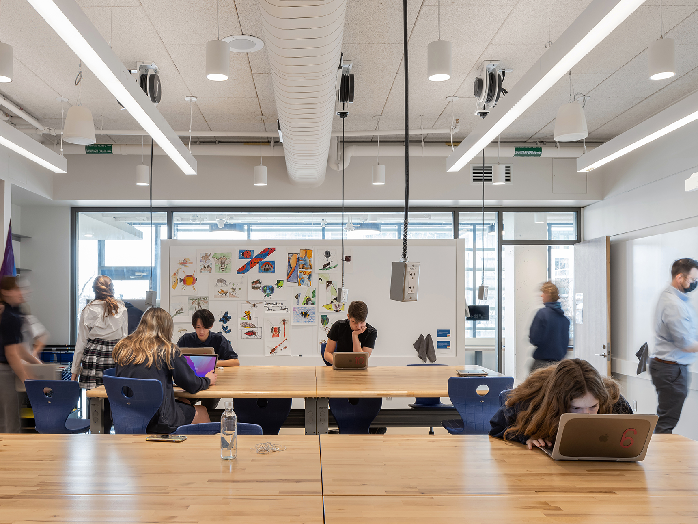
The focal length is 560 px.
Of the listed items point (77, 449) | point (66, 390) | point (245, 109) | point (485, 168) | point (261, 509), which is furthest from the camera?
point (485, 168)

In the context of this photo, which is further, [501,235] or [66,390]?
[501,235]

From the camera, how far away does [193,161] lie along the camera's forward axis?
5.00m

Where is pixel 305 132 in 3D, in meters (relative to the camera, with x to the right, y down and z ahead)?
(-0.37, -1.10, 4.77)

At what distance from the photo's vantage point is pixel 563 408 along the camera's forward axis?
7.32 ft

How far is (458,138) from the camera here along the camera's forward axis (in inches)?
277

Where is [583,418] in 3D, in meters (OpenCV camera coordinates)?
(0.80, 0.54, 2.02)

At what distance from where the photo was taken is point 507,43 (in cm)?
439

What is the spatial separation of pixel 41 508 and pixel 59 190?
20.4 ft

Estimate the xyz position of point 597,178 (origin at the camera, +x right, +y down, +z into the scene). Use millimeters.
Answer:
(3114, -1058, 7401)

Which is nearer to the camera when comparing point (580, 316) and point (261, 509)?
point (261, 509)

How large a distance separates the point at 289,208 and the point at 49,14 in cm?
540

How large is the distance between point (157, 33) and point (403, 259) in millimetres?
2771

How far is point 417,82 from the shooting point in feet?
16.8

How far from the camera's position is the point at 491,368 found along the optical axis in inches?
305

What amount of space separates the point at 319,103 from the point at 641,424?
2919 mm

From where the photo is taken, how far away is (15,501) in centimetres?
157

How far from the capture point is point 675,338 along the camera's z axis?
14.8 ft

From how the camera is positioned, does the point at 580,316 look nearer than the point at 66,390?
No

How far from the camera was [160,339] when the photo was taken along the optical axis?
3.39 meters

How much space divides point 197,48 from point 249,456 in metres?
3.35

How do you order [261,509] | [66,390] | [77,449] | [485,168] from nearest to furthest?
[261,509]
[77,449]
[66,390]
[485,168]

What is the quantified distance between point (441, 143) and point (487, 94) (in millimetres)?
2093
